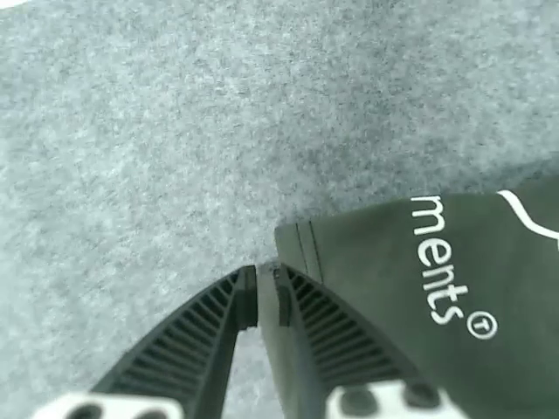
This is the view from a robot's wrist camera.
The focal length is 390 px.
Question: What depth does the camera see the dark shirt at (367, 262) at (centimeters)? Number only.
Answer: 18.0

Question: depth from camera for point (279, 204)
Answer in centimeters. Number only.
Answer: 20.1

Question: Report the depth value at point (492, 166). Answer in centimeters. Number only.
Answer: 18.5

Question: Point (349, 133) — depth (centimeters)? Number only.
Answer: 19.7

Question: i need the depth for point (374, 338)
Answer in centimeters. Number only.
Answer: 9.4

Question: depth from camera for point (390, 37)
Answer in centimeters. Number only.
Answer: 19.7

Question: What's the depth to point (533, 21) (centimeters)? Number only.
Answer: 18.5

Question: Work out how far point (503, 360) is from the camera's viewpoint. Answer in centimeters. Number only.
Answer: 17.7

